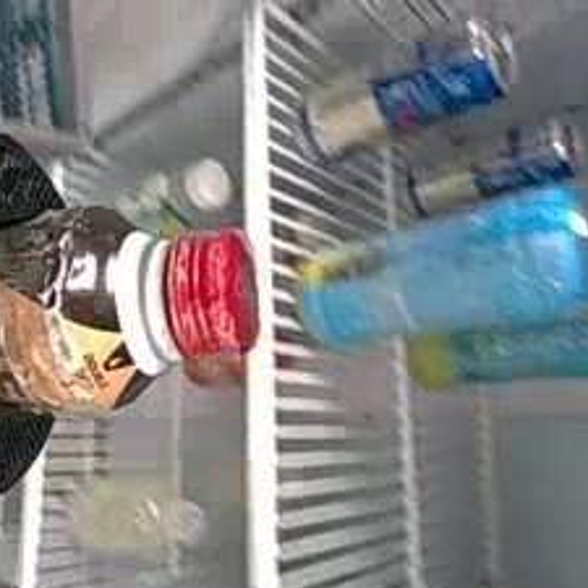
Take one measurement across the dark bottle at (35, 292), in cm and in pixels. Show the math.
Actual size ~ 5.3 cm
Opposite edges: (28, 220), (49, 410)
Size in pixels = sqrt((49 - 28)**2 + (410 - 220)**2) = 191 px
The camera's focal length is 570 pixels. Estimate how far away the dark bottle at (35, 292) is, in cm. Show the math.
Distance = focal length * actual size / size in pixels = 570 * 5.3 / 191 = 15.8 cm
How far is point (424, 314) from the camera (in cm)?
31.3
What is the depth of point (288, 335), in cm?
36.2
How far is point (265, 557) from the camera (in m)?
0.32
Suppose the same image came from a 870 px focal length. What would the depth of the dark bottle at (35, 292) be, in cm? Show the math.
Distance = focal length * actual size / size in pixels = 870 * 5.3 / 191 = 24.1 cm
